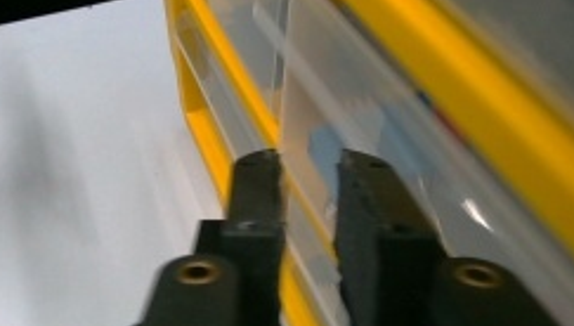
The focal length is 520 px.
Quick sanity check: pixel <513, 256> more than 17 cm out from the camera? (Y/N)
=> N
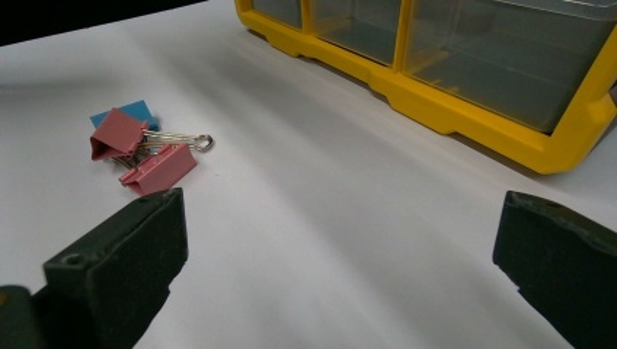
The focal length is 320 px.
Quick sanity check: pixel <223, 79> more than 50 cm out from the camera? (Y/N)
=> N
